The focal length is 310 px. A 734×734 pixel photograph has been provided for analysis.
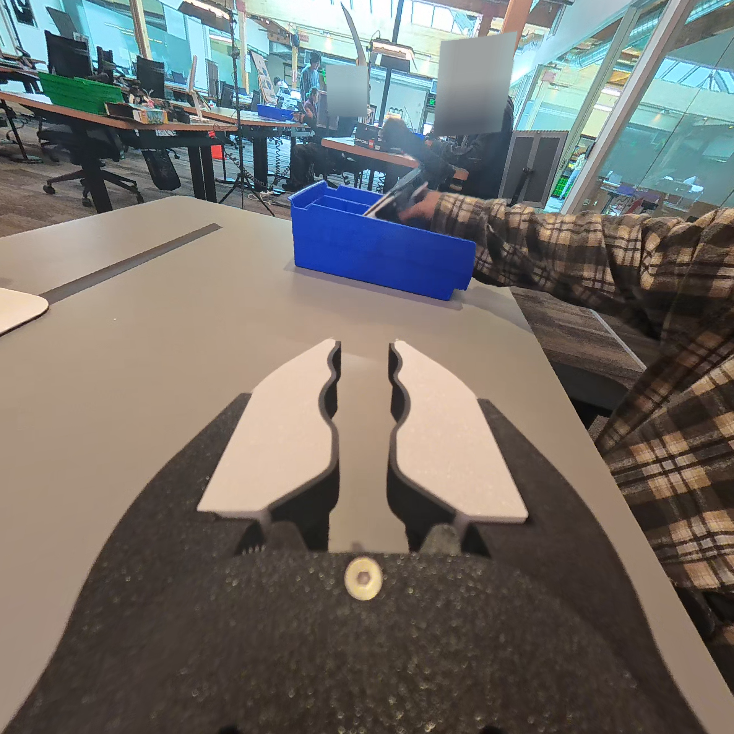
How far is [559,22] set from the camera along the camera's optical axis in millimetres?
4698

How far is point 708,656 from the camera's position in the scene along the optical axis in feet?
0.595

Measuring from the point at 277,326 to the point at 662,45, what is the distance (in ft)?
14.350

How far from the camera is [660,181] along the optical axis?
2576mm

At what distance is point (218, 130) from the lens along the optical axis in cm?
233.3

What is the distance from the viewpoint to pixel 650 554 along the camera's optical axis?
0.738 ft

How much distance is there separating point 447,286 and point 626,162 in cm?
385.6

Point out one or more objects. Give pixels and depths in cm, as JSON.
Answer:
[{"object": "checked sleeve", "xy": [556, 246], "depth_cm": 42.9}, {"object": "grey tabletop", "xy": [159, 357], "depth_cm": 29.3}]

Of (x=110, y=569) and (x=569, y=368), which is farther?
(x=569, y=368)

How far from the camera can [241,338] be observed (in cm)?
34.0

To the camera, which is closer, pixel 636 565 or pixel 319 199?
pixel 636 565

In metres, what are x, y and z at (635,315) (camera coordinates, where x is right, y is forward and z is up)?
(0.357, 0.409, 0.069)

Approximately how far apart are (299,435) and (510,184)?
192.0 centimetres

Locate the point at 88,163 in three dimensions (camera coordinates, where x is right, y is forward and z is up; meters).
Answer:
(-1.671, 1.845, 1.222)

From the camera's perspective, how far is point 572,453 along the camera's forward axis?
0.291m

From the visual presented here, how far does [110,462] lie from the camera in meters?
0.207

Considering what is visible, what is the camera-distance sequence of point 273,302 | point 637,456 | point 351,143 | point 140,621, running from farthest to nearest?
1. point 351,143
2. point 273,302
3. point 637,456
4. point 140,621

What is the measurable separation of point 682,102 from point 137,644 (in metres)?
4.361
